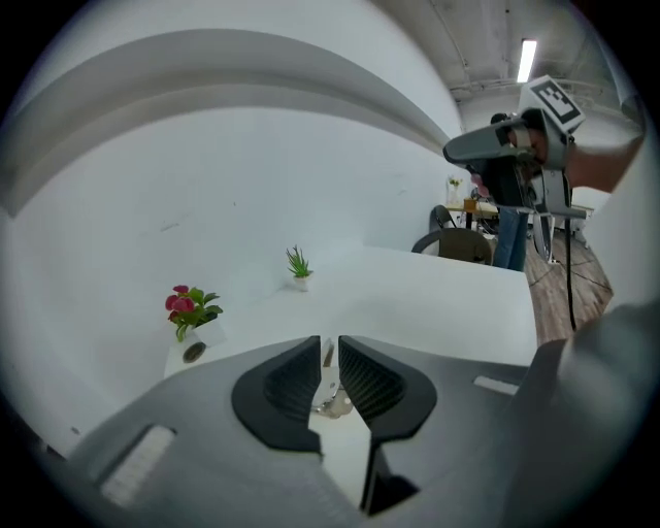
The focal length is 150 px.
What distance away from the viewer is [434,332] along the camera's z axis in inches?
9.20

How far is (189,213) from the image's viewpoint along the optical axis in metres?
0.297

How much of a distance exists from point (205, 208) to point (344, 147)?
559 millimetres

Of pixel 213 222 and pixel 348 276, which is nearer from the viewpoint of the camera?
pixel 213 222

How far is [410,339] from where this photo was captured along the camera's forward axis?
237 millimetres

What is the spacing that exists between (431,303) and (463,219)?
2.698 metres

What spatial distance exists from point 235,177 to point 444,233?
1.280 m

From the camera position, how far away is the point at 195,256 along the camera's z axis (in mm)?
324

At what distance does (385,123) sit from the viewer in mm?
700

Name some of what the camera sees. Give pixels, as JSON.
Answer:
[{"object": "utensil", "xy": [332, 398]}]

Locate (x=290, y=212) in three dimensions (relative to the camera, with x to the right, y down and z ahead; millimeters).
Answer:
(-127, -155, 470)

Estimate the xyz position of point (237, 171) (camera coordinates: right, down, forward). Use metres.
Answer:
(-0.251, -0.245, 0.350)

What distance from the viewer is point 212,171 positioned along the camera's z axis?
0.311m

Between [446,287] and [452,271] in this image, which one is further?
[452,271]

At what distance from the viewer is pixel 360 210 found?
2.194ft

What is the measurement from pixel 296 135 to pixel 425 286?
60.0cm

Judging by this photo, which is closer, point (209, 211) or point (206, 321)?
point (206, 321)

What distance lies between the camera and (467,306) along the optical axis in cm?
25.6
